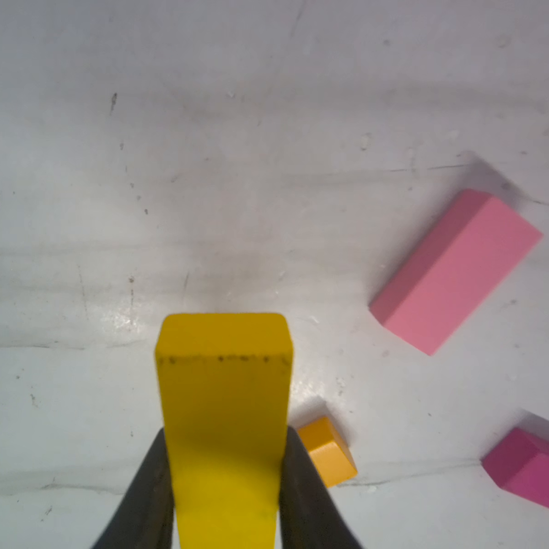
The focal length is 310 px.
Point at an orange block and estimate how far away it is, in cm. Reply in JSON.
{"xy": [320, 437], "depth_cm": 15.5}
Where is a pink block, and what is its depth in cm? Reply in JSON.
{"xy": [479, 241], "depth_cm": 11.6}
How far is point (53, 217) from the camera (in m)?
0.129
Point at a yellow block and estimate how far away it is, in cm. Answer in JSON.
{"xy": [223, 357], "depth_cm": 6.8}
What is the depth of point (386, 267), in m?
0.135
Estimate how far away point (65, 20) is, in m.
0.105
